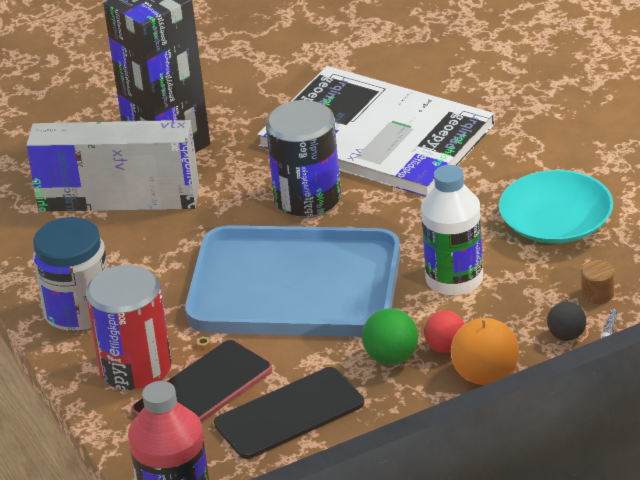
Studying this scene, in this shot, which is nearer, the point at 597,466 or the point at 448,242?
the point at 597,466

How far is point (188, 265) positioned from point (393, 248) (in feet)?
0.72

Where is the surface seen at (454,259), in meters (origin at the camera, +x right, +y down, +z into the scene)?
(0.138, 0.020, 2.573)

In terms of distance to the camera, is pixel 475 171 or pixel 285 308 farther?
pixel 475 171

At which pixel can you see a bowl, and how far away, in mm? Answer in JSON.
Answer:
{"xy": [556, 206], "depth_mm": 2701}

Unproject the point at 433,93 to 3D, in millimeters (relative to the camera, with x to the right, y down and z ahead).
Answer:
(131, -169, 2893)

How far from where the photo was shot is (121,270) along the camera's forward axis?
8.203 ft

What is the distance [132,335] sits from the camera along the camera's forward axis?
2474mm

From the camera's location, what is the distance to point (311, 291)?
262.1 centimetres

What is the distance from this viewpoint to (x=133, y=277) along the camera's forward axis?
2.49 metres

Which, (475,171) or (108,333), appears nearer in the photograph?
(108,333)

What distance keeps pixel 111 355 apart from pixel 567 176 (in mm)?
554

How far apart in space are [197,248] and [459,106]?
36.0cm

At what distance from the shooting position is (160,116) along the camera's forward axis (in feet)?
9.09

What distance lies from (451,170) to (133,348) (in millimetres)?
370

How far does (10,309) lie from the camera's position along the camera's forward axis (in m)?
2.64

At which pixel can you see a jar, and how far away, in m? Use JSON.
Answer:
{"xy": [67, 269], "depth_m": 2.549}

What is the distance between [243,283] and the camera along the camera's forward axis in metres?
2.64

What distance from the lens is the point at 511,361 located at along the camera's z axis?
8.073 feet
